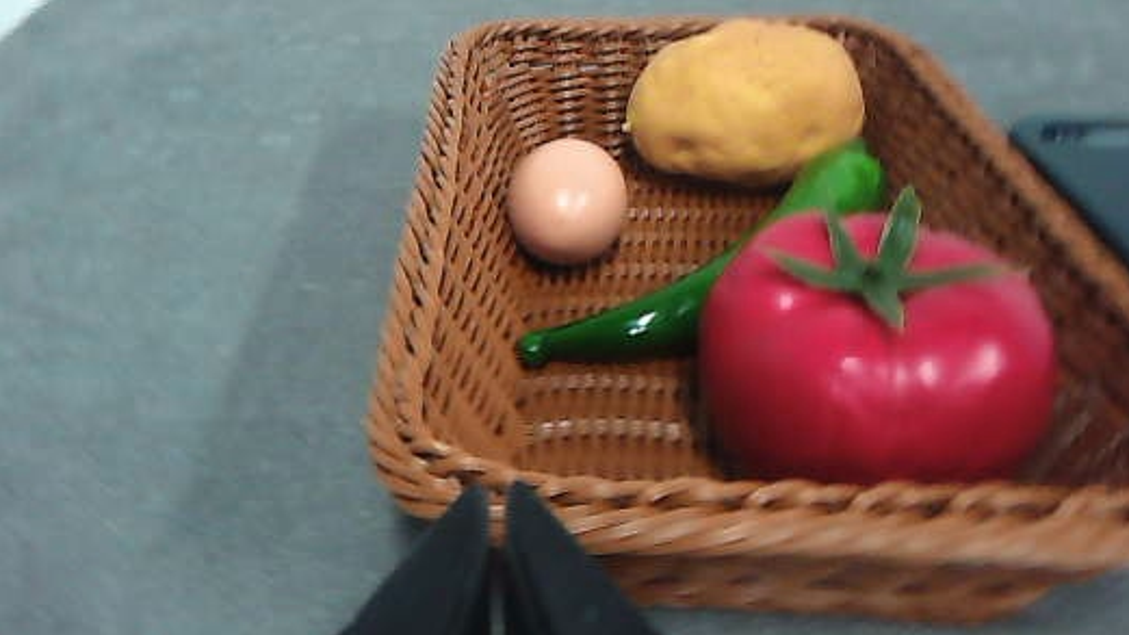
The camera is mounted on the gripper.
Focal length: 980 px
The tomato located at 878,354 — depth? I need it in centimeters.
22.2 cm.
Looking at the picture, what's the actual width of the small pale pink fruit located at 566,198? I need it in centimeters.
4.3 cm.
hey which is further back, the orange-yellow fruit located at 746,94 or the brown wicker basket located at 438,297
The orange-yellow fruit.
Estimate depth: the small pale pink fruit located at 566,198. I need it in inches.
13.3 in.
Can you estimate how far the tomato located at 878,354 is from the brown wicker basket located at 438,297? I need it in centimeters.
11.0 cm.
